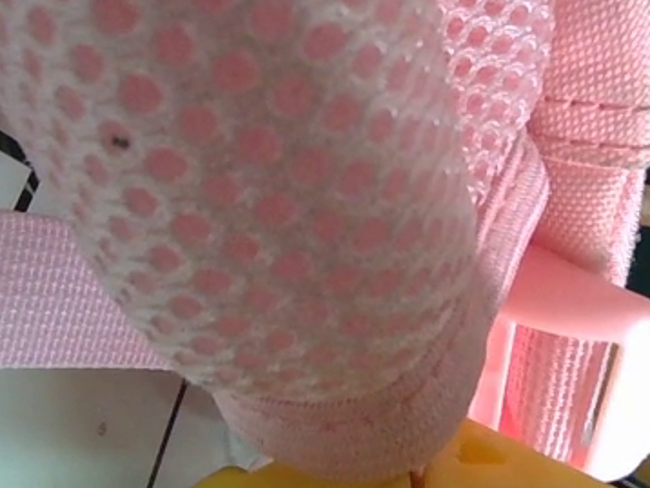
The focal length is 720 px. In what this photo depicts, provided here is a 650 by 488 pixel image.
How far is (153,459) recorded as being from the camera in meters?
0.251

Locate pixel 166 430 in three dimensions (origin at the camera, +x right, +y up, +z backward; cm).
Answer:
(-5.3, -6.3, -25.4)

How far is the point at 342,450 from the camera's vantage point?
70 millimetres

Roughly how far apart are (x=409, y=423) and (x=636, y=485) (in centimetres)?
63.8

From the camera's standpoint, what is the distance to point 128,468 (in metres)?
0.239

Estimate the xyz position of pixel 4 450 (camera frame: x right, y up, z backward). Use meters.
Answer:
(-0.078, -0.050, -0.188)

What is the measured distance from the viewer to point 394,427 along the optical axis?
0.069 metres

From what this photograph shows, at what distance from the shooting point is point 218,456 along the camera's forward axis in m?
0.290

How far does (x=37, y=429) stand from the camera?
7.77 inches

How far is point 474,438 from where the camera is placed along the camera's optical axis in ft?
0.275

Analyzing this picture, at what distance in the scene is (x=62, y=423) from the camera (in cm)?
20.6

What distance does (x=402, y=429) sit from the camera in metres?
0.069

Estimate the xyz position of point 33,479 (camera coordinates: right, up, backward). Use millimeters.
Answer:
(-76, -61, -200)
